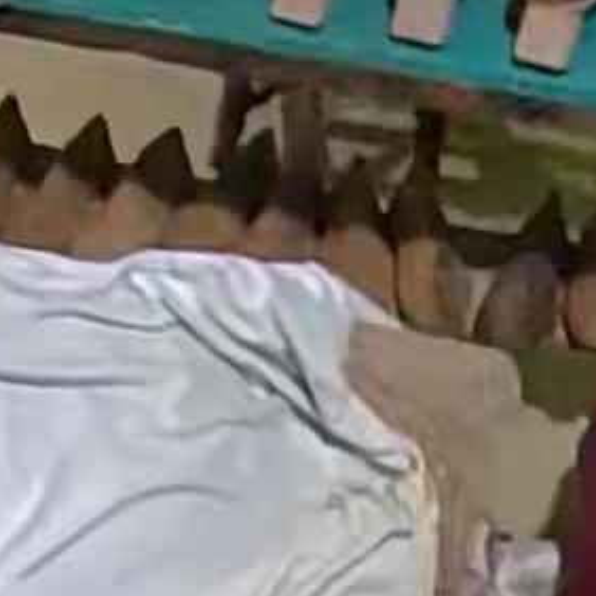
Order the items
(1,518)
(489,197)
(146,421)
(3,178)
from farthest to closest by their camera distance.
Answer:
(489,197)
(3,178)
(146,421)
(1,518)

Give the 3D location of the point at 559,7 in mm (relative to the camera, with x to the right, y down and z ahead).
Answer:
(211, -235, 1212)

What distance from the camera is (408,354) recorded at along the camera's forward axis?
1.023 m

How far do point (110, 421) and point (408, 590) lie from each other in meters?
0.238

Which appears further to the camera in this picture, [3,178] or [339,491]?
[3,178]

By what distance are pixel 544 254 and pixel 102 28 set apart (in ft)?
2.145

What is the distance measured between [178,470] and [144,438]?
0.091 ft

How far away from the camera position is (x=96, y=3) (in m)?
1.242

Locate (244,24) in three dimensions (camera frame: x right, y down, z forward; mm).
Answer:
(-47, -234, 1256)

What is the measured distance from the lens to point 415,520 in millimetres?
977

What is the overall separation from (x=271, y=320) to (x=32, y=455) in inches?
7.82

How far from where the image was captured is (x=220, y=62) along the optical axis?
1194 mm

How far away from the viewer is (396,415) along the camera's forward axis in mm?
1023

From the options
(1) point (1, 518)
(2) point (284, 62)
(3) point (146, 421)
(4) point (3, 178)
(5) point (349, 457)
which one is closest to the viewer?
(1) point (1, 518)

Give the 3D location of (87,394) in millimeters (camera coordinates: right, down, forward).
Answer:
(-125, 57, 853)

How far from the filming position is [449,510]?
112.8 centimetres

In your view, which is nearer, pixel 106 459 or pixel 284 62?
pixel 106 459

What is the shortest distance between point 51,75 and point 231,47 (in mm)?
474

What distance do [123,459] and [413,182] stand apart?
4.774 feet

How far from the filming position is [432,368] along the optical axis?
3.352 ft

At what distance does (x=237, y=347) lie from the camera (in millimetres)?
917

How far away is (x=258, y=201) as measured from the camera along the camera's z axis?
1.678 meters
